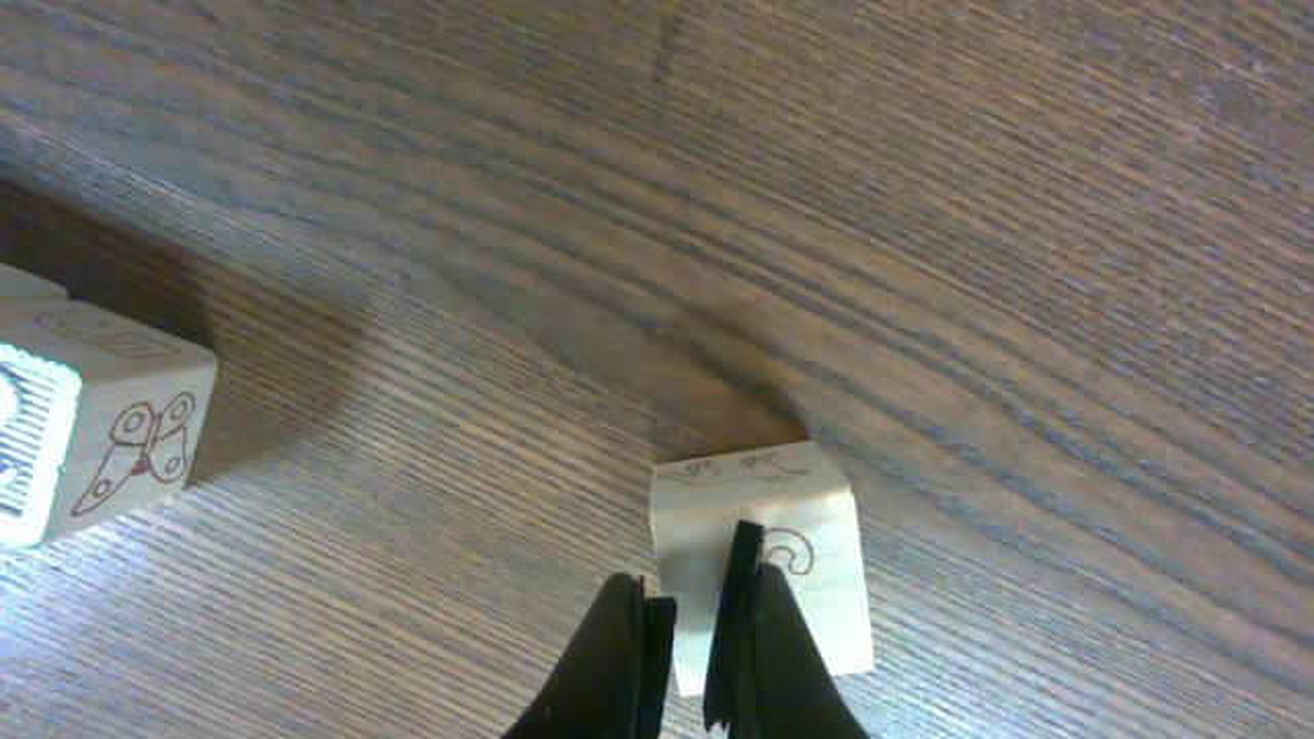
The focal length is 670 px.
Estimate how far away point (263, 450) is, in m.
0.129
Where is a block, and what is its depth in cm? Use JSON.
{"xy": [107, 382], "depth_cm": 10.2}
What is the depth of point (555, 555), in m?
0.130
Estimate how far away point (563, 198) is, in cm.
12.2
